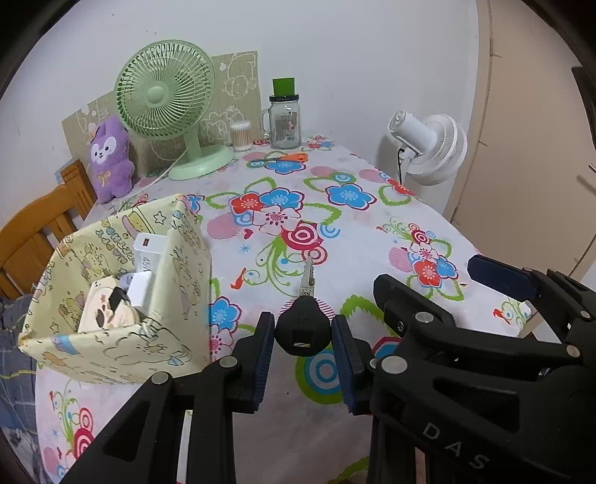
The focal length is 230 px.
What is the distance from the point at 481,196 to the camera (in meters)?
0.900

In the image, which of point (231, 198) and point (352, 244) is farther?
point (231, 198)

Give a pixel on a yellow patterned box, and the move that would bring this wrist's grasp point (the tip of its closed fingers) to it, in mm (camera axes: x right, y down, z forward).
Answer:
(123,298), offset (-161, 0, 30)

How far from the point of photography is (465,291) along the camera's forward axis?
0.728 ft

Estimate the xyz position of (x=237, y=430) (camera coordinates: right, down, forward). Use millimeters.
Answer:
(-51, 136, 141)

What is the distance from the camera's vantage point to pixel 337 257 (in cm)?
26.8

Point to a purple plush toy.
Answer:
[110,156]

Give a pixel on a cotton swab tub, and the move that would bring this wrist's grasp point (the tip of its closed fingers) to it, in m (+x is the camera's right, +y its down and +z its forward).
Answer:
[240,136], offset (-0.154, -0.356, 0.386)

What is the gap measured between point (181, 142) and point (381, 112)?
27.01 inches

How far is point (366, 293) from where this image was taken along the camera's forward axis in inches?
9.07

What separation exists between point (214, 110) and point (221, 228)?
43.0 cm

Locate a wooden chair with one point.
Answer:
[34, 238]

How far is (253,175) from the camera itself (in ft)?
1.414

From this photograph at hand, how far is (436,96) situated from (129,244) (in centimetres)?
113.5

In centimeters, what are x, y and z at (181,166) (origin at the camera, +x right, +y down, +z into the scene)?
(-28.0, -22.3, 45.8)

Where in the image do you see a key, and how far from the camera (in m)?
[304,330], 0.119 m

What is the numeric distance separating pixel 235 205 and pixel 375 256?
23.1 cm

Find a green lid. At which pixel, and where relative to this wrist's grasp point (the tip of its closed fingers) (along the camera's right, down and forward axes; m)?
[284,87], offset (-0.038, -0.436, 0.288)

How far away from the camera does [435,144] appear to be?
23.43 inches

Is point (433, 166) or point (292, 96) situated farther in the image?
point (433, 166)

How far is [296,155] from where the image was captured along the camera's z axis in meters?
0.494

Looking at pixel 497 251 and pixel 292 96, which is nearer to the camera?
pixel 292 96

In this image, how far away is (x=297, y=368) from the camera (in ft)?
0.592
